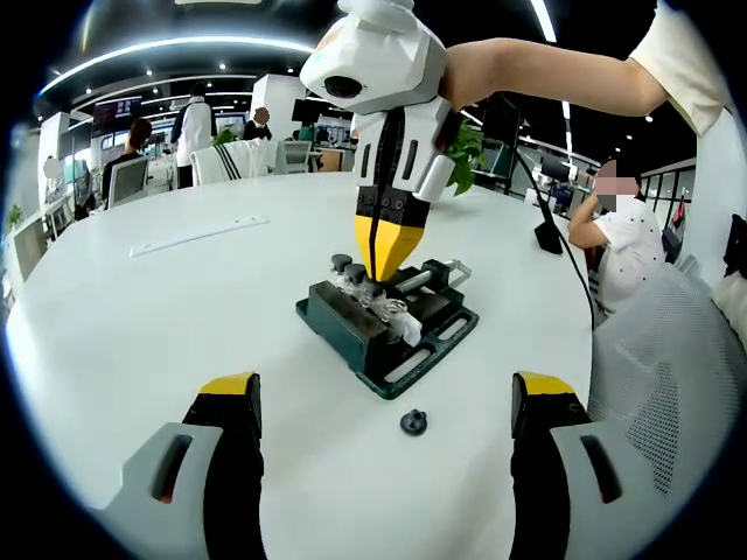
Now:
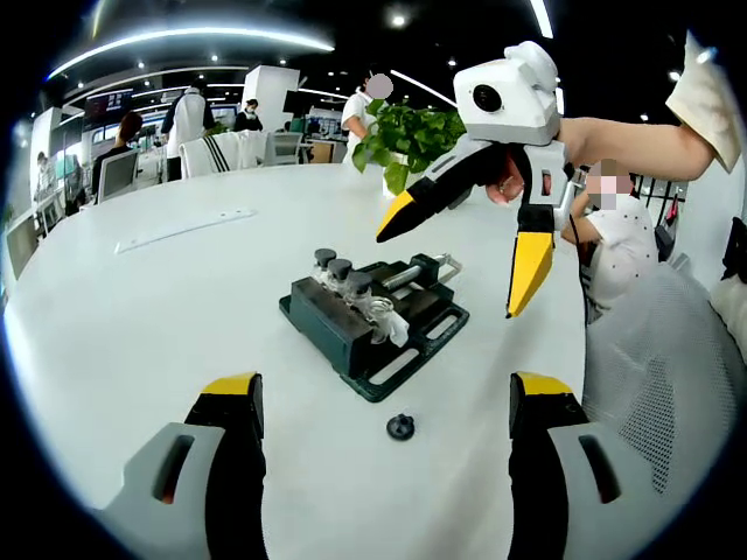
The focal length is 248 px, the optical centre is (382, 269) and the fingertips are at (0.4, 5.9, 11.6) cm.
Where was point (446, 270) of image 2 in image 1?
[456, 274]
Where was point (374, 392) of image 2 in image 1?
[388, 390]
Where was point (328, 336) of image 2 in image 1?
[345, 336]
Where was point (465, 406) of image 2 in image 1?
[475, 404]
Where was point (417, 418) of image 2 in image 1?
[430, 414]
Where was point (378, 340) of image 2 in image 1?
[392, 340]
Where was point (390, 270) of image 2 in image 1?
[402, 275]
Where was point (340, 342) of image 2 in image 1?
[356, 341]
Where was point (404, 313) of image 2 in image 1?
[417, 314]
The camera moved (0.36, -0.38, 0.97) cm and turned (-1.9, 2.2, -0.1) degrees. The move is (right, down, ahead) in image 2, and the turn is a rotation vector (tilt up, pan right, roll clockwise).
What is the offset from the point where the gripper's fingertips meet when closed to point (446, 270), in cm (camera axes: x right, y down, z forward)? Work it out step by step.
Match in image 1: (456, 274)
Lens distortion: small
Corrected for the turn = (456, 274) rotated by (1.9, -2.2, 0.1) degrees = (446, 266)
Disparity in y = 266 − 270 = -4 px, too small to triangulate
Estimated depth ≈ 35.3 cm
Right of the camera ≈ 9.2 cm
Down from the camera ≈ 0.0 cm
From the fingertips = (right, down, depth) − fingertips = (9.2, 0.0, 35.3) − (0.4, 5.9, 11.6) = (8.8, -5.9, 23.7) cm
Would the fingertips close on that exact spot? no
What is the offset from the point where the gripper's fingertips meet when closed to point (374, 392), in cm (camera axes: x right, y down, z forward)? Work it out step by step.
Match in image 1: (388, 390)
Lens distortion: small
Corrected for the turn = (388, 390) rotated by (1.9, -2.2, 0.1) degrees = (378, 380)
Disparity in y = 380 − 392 = -12 px
Pixels from centre = 380 − 269 = 111 px
Depth = (focal length × move down − pixels from centre × move ahead) ÷ disparity = (248 × (-0.38) − 111 × 0.97) ÷ (-12) = (-94.24 − 107.67) ÷ (-12) = -201.91 ÷ (-12) = 16.8 cm
Right of the camera ≈ -0.7 cm
Down from the camera ≈ 9.1 cm
From the fingertips = (right, down, depth) − fingertips = (-0.7, 9.1, 16.8) − (0.4, 5.9, 11.6) = (-1.1, 3.2, 5.2) cm
Would the fingertips close on that exact spot? no
